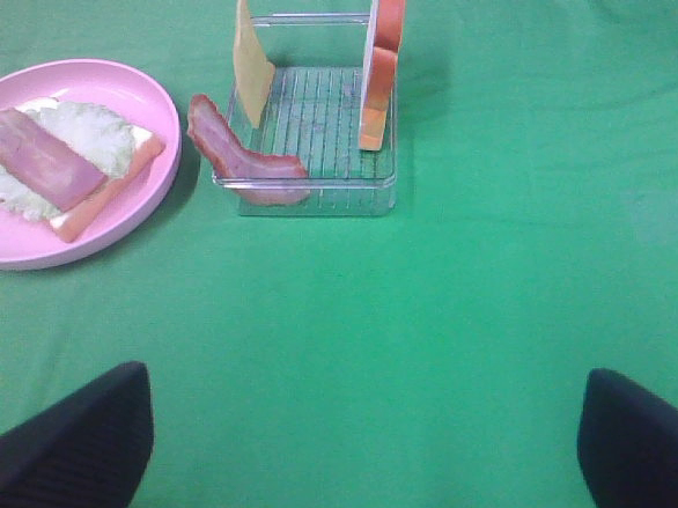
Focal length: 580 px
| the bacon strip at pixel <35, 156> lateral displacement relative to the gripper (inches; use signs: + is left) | +10 |
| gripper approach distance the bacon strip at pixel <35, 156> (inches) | 14 |
